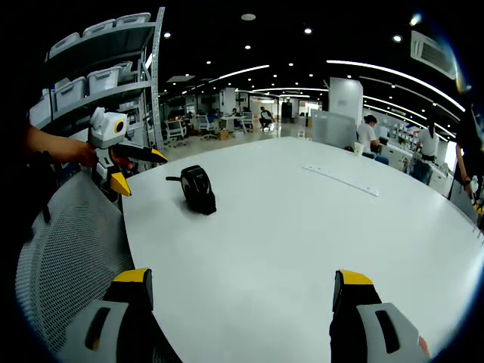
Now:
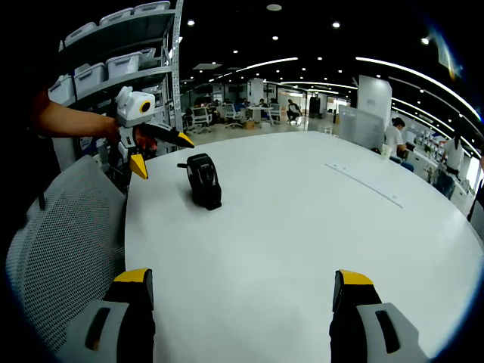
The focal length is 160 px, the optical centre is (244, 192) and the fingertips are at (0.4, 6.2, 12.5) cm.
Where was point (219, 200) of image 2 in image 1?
[214, 205]
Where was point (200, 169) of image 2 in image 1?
[196, 179]
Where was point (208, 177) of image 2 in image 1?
[204, 185]
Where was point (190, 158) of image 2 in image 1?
[184, 170]
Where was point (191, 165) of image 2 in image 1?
[187, 177]
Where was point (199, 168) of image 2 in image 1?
[195, 178]
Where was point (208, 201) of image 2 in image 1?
[204, 207]
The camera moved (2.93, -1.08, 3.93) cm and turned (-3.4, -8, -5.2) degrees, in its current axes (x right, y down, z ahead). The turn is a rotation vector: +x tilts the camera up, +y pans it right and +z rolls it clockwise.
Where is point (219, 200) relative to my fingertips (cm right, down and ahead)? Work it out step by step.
Same point in image 1: (214, 205)
Lens distortion: small
Without the rotation = (214, 205) rotated by (3.4, 8, 5.2) degrees = (236, 194)
Disparity in x = 236 - 219 = 17 px
Pixels from centre = 236 - 244 = -8 px
Depth = (focal length * move right - pixels from centre * move ahead) / disparity = (160 * 2.93 - (-8) * 3.93) / 17 = (468.8 - (-31.44)) / 17 = 500.24 / 17 = 29.4 cm
Right of the camera = (x - centre x) * depth / focal length = (219 - 244) * 29.4 / 160 = -4.6 cm
Down from the camera = (y - centre y) * depth / focal length = (200 - 192) * 29.4 / 160 = 1.5 cm
Offset = (right, down, depth) - fingertips = (-4.6, 1.5, 29.4) - (0.4, 6.2, 12.5) = (-5.0, -4.7, 16.9) cm
If I closed now, would that point be between the fingertips? no
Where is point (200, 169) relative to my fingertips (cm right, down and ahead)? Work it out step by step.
Same point in image 1: (196, 179)
Lens distortion: small
Without the rotation = (196, 179) rotated by (3.4, 8, 5.2) degrees = (221, 167)
Disparity in x = 221 - 200 = 21 px
Pixels from centre = 221 - 244 = -23 px
Depth = (focal length * move right - pixels from centre * move ahead) / disparity = (160 * 2.93 - (-23) * 3.93) / 21 = (468.8 - (-90.39)) / 21 = 559.19 / 21 = 26.6 cm
Right of the camera ~ -7.6 cm
Down from the camera ~ -3.9 cm
Offset = (right, down, depth) - fingertips = (-7.6, -3.9, 26.6) - (0.4, 6.2, 12.5) = (-8.0, -10.1, 14.1) cm
If I closed now, would that point be between the fingertips? no
